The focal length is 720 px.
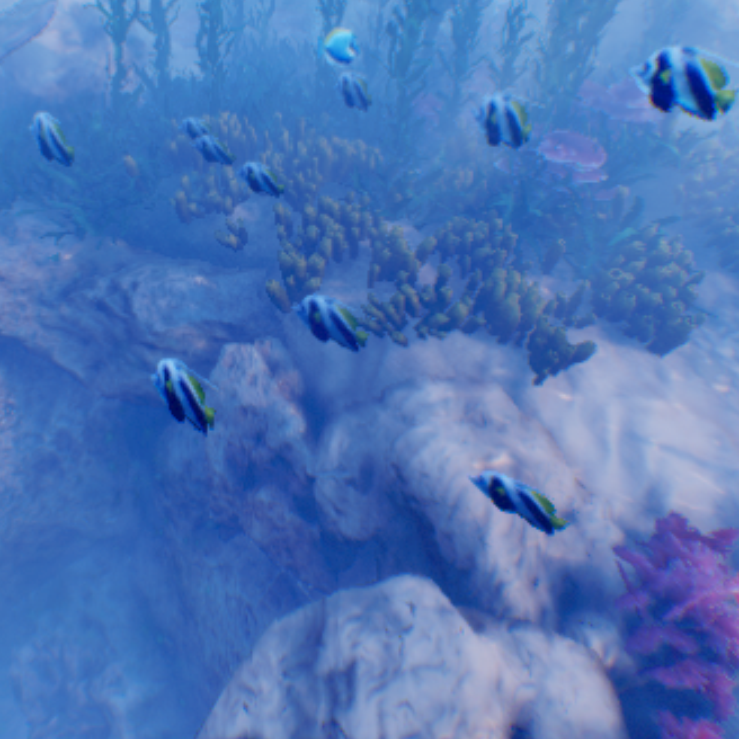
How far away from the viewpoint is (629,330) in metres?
10.00

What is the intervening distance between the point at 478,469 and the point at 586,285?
11.2 feet

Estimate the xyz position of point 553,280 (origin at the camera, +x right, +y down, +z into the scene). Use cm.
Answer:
(245, -131, 1044)

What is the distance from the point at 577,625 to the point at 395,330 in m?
3.53

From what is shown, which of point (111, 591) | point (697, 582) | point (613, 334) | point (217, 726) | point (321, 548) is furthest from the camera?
point (111, 591)

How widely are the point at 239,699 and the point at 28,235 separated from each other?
7143mm

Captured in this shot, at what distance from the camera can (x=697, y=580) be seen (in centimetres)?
719

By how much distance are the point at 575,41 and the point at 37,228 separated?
29.1 feet

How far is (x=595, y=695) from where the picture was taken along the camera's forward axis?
655cm

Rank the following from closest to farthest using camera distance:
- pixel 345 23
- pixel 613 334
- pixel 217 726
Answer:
1. pixel 217 726
2. pixel 613 334
3. pixel 345 23

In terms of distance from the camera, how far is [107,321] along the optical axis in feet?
31.6

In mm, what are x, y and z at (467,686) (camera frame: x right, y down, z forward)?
(685, 2402, 6402)

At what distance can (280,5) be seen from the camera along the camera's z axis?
65.6 feet

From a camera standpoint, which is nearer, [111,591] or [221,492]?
[221,492]

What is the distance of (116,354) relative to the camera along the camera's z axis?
31.9 ft

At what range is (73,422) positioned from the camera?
1077 cm

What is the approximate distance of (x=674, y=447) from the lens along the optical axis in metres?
8.73

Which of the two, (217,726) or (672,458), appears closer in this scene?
(217,726)

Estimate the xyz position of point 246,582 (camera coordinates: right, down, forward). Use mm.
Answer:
(-1666, 2675, 9806)

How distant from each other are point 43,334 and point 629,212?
8.38 meters

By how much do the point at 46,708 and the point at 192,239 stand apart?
7.81 meters

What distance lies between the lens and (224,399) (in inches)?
356

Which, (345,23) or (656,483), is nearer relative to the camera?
(656,483)
